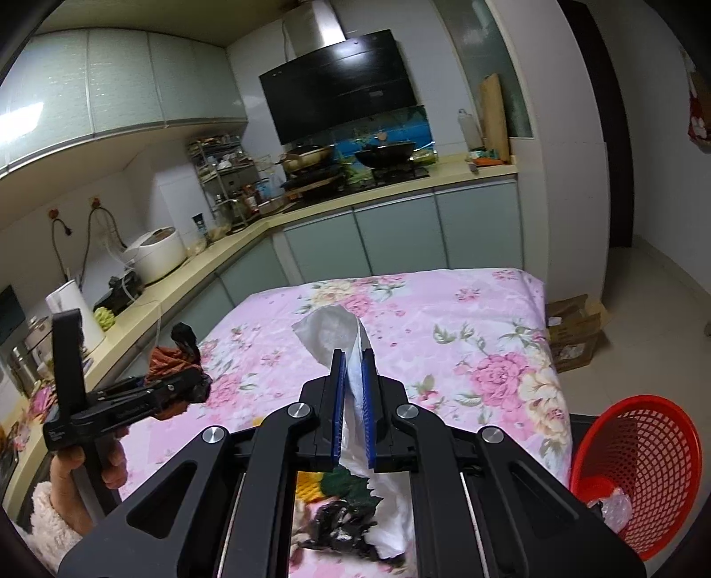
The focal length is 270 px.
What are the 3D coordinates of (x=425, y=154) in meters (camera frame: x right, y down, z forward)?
(0.424, -0.802, 1.416)

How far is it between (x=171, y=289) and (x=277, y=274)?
62.4 cm

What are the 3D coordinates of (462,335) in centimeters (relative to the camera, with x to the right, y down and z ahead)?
(15.2, 6.1, 35.5)

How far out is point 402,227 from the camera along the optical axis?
1.167m

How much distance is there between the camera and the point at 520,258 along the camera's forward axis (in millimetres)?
1119

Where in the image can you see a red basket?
(640,463)

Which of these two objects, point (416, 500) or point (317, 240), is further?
point (317, 240)

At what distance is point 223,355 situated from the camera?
492mm

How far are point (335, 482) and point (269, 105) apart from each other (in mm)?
1798

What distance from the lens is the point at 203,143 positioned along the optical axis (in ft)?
3.959

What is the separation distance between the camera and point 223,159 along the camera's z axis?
1.350 m

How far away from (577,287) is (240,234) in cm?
153.2

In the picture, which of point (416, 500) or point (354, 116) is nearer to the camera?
point (416, 500)

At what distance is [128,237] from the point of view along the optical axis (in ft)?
3.405

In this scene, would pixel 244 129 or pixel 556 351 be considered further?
pixel 244 129

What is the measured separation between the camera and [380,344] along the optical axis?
15.78 inches

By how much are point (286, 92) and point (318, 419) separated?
1752 mm

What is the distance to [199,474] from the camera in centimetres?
5.0

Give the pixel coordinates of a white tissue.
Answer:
(333, 329)
